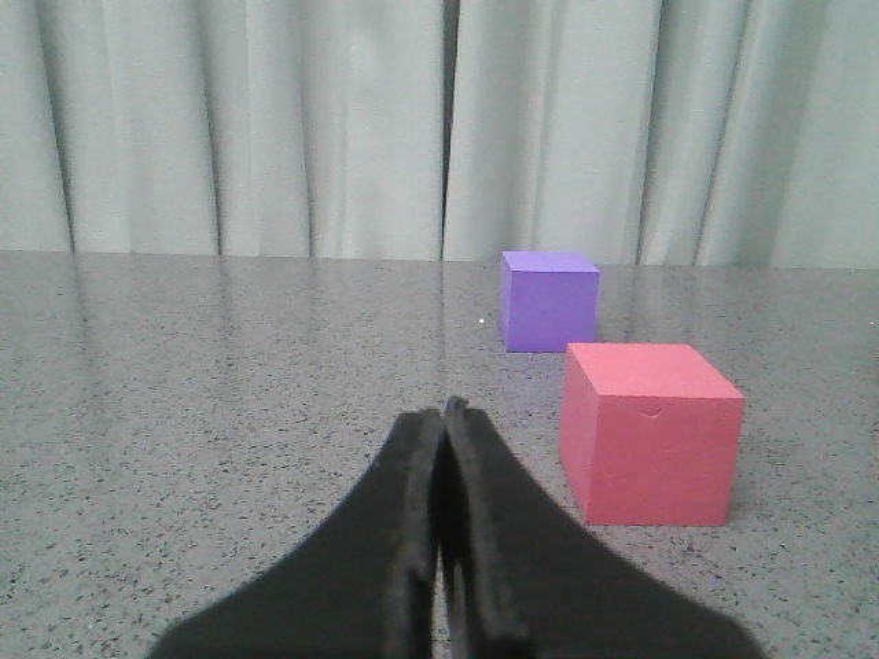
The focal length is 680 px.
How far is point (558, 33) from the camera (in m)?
0.648
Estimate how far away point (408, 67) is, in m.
0.660
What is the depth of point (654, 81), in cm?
66.4
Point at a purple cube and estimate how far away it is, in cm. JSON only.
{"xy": [547, 287], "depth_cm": 46.3}
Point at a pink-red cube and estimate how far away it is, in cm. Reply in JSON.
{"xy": [651, 415], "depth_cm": 27.4}
